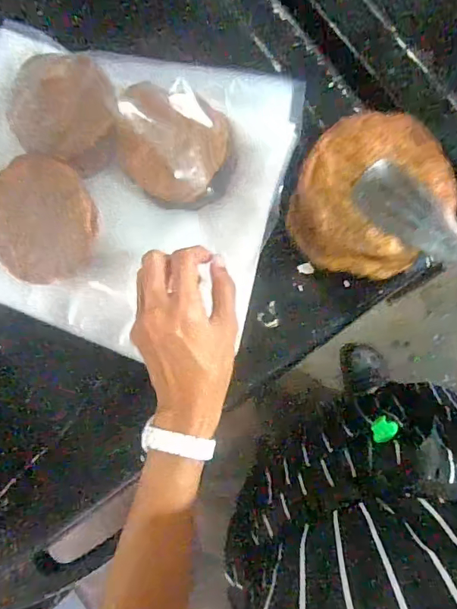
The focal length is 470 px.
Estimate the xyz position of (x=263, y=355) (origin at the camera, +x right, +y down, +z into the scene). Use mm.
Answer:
(33, 49, 444)

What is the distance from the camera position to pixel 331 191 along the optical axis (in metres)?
0.332

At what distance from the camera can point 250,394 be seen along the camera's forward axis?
440mm

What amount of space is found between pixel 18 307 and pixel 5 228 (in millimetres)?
76

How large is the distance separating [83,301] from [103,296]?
0.066 ft

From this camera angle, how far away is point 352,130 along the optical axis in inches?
12.97

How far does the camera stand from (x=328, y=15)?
447 mm

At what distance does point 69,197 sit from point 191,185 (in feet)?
0.391

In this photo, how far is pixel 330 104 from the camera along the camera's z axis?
1.418 ft

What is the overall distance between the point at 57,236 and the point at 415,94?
35.6 cm

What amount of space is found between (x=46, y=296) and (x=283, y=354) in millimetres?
236

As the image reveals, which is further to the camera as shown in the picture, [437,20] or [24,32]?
[24,32]

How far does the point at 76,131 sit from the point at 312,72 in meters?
0.223

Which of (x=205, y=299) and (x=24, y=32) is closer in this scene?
(x=205, y=299)

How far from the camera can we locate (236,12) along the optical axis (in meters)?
0.452

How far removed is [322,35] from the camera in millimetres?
444

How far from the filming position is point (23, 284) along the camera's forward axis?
469 millimetres

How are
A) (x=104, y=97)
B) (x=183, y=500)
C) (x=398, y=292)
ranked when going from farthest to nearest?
(x=104, y=97)
(x=398, y=292)
(x=183, y=500)

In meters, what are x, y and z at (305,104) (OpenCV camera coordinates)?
(0.070, -0.183, 0.436)

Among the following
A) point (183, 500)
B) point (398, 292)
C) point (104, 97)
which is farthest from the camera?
point (104, 97)

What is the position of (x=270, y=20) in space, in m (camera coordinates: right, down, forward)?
(0.040, -0.264, 0.448)

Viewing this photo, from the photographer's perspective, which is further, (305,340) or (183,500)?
(305,340)

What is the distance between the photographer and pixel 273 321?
444 mm
